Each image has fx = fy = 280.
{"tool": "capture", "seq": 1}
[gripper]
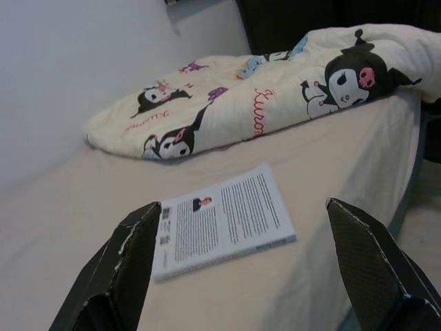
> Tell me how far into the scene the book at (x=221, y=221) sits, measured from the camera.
About 42.4 cm
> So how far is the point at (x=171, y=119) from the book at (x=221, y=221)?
About 48.0 cm
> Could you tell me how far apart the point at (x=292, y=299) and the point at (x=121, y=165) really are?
About 59.5 cm
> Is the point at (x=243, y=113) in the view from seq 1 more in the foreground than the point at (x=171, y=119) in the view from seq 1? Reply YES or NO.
YES
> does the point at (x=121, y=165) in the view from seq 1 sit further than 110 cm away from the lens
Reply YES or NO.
NO
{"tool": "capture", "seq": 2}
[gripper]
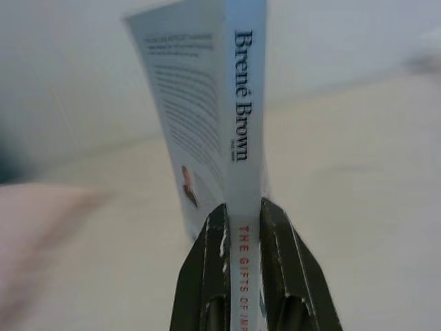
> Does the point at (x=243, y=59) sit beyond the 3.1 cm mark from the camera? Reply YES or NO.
YES
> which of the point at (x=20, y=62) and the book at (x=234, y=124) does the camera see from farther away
The point at (x=20, y=62)
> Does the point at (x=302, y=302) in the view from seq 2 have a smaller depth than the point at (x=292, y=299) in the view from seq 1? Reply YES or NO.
YES
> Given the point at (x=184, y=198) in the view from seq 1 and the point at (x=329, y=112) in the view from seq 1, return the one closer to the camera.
The point at (x=184, y=198) in the view from seq 1
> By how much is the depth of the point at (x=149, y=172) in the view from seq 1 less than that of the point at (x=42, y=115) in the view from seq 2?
16.3 cm
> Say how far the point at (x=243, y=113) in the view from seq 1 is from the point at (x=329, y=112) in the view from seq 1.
About 19.2 cm
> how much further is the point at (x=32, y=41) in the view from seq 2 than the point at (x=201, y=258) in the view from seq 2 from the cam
About 70.1 cm
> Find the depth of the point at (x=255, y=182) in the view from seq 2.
About 9.0 cm
